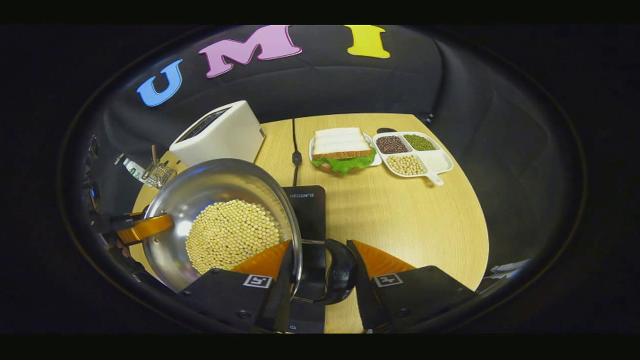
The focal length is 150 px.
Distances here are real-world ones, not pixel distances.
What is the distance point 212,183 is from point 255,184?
3.33 inches

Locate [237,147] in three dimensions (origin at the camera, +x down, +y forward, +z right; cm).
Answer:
(-7.5, 26.0, -16.1)

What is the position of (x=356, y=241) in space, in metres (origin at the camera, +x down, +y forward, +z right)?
(0.064, 0.128, 0.034)

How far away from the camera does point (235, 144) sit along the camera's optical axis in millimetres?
253

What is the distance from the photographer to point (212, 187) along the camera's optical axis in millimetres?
193

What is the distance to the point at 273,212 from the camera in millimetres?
182

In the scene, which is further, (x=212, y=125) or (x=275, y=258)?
(x=212, y=125)

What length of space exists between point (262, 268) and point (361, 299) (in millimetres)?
69

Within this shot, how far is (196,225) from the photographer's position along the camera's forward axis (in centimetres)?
17.5

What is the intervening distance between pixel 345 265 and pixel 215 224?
0.195 metres

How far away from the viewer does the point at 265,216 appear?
0.606 ft

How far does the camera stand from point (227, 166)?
17.7 cm

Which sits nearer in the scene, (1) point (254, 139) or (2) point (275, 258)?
(2) point (275, 258)

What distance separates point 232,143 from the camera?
24.2 centimetres

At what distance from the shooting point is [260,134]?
13.97 inches

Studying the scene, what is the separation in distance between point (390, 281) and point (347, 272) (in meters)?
0.038

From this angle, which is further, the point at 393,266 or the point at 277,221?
the point at 277,221
